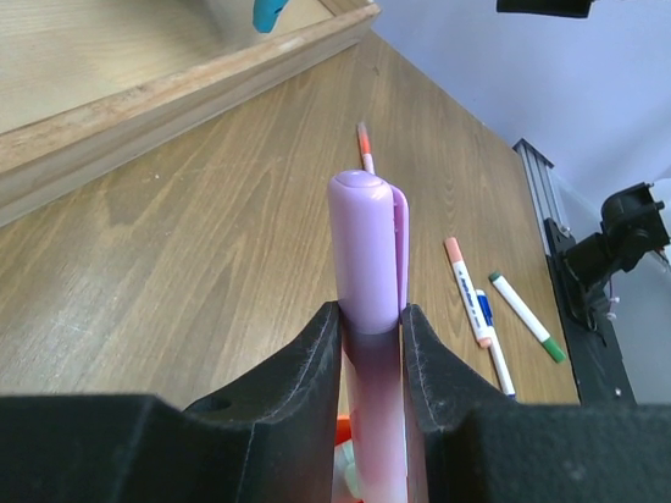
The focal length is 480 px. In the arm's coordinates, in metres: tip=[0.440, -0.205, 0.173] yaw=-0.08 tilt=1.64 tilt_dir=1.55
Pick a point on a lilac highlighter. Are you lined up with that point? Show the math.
Lilac highlighter: at (370, 210)
Going straight down, the gripper lands at: (373, 312)
Error right in the image ≈ -0.024 m
Error up in the image ≈ 0.000 m
Image right, in the arm's axes = (cos(yaw), sin(yaw)) = (cos(-0.08), sin(-0.08)) = (0.997, -0.080)
Image up, in the arm's axes = (-sin(yaw), cos(yaw)) = (0.080, 0.997)
Move = error right * image right + error up * image up = -0.024 * (0.997, -0.080) + 0.000 * (0.080, 0.997) = (-0.024, 0.002) m
New position = tip + move = (0.440, -0.205) + (-0.024, 0.002) = (0.416, -0.203) m
Length of the move = sqrt((-0.024)^2 + 0.002^2) = 0.024 m
Lined up (within 0.02 m)? 0.024 >= 0.02, so no
